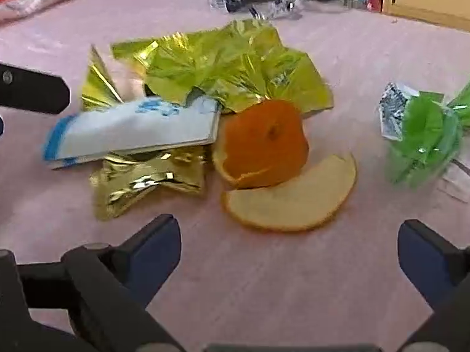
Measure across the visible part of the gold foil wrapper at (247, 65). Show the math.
True span ≈ 14.0 cm
Opposite edges: (126, 63), (315, 67)
Span in the image = √((315 - 126)² + (67 - 63)²) = 189 px
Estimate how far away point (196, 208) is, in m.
0.24
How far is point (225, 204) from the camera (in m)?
0.23
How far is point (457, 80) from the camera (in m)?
0.38
